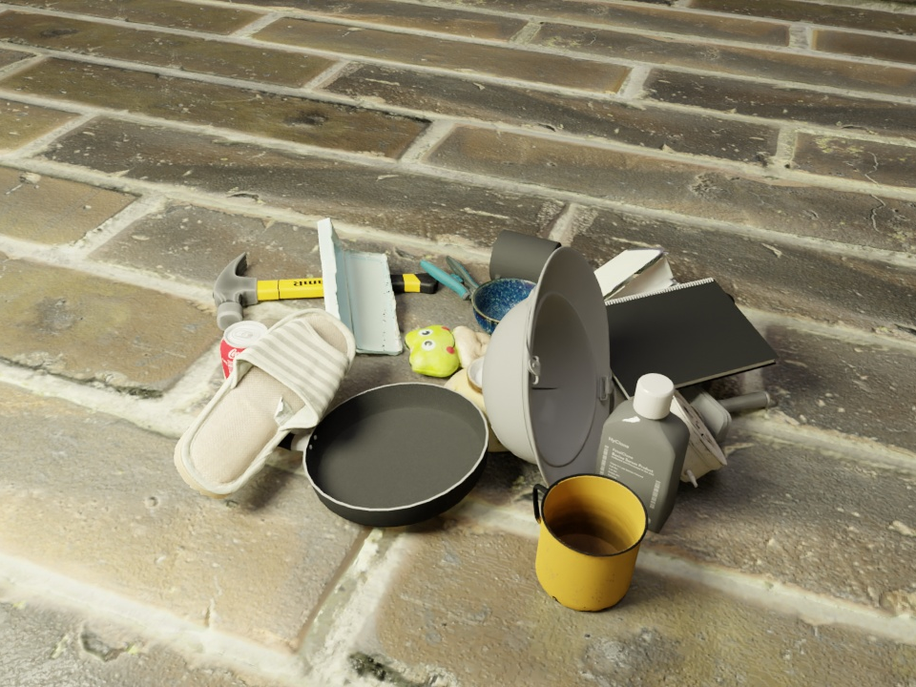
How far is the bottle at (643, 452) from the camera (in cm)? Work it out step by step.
Edges: (652, 373), (658, 531)
Actual span ≈ 16.4 cm
Apparent span = √((658 - 652)² + (531 - 373)²) = 158 px
Focal length ≈ 880 px
Distance = focal length · actual span / apparent span = 880 · 16.4 / 158 = 91.3 cm
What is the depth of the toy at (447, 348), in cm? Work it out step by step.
Edges: (404, 340), (489, 340)
Actual span ≈ 11.1 cm
Apparent span = 489 - 404 = 85 px
Distance = focal length · actual span / apparent span = 880 · 11.1 / 85 = 114.9 cm
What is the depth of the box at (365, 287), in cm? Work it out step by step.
Edges: (320, 220), (401, 353)
Actual span ≈ 21.2 cm
Apparent span = √((401 - 320)² + (353 - 220)²) = 156 px
Distance = focal length · actual span / apparent span = 880 · 21.2 / 156 = 119.6 cm
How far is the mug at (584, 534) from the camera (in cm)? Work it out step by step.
Edges: (588, 473), (588, 612)
Actual span ≈ 13.6 cm
Apparent span = 612 - 473 = 139 px
Distance = focal length · actual span / apparent span = 880 · 13.6 / 139 = 86.1 cm
